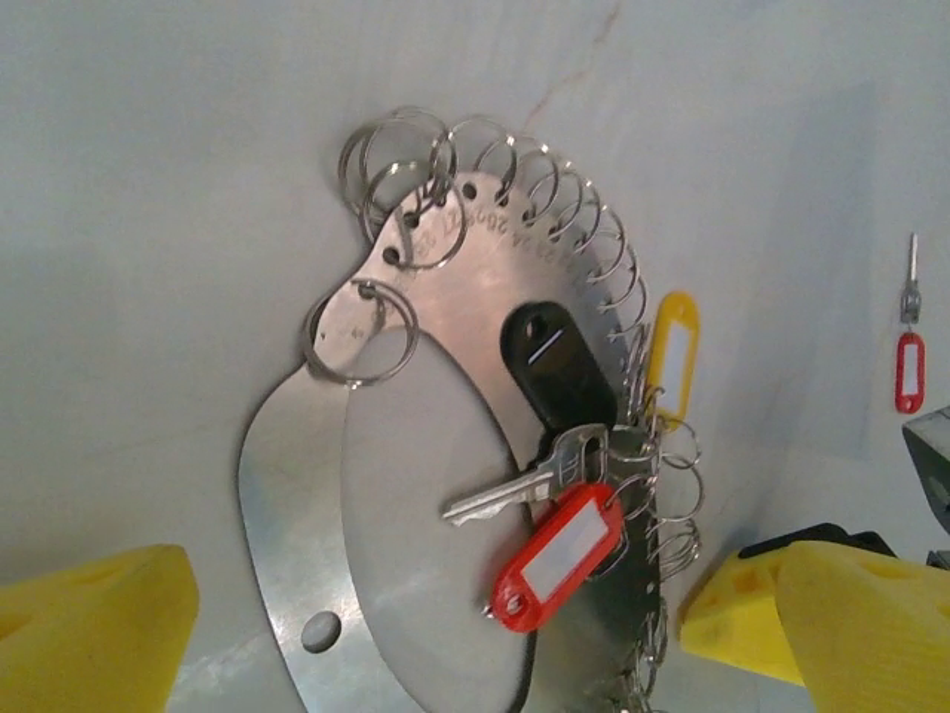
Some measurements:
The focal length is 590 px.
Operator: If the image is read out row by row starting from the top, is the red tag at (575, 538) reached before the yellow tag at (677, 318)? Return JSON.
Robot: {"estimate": "no"}
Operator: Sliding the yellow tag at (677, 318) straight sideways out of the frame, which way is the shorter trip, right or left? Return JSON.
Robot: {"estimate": "right"}
